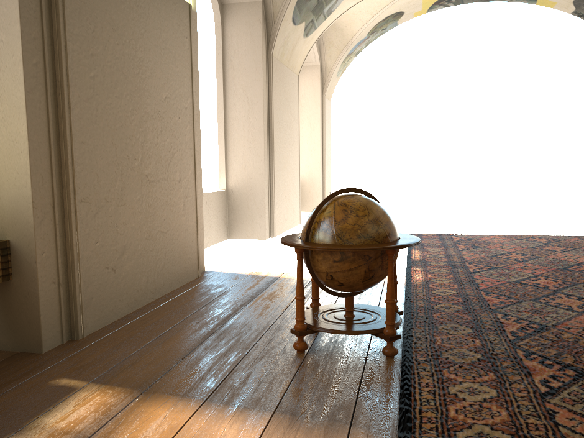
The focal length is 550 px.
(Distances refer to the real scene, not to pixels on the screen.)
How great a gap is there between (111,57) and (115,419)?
389cm

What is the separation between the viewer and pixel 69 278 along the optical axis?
5244mm

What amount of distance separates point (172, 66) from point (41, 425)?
5137mm

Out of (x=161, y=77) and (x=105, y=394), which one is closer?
(x=105, y=394)

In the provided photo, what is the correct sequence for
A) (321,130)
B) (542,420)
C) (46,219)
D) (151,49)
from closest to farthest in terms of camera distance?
(542,420)
(46,219)
(151,49)
(321,130)

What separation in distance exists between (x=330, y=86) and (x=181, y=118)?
13.7 meters

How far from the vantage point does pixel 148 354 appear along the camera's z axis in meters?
4.86

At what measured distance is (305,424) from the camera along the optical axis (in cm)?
350

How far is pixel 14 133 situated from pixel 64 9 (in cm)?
127

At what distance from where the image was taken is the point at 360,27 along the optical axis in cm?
1880

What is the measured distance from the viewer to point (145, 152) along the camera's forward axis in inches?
261

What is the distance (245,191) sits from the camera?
12572 millimetres

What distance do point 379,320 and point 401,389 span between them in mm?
1086

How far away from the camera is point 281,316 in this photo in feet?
19.9

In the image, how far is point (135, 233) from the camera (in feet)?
21.0

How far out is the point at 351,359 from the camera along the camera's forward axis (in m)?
4.68

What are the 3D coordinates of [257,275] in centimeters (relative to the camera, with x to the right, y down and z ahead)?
(-53, 87, 840)

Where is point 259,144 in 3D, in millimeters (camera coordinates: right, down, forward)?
(-732, -1670, 12398)

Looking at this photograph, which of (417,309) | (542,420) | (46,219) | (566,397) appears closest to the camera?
(542,420)

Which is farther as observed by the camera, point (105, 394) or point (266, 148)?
point (266, 148)

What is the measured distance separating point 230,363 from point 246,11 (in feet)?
31.3

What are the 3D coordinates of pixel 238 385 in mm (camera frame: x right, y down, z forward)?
(-404, 1266, 4152)

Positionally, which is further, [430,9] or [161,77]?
[430,9]
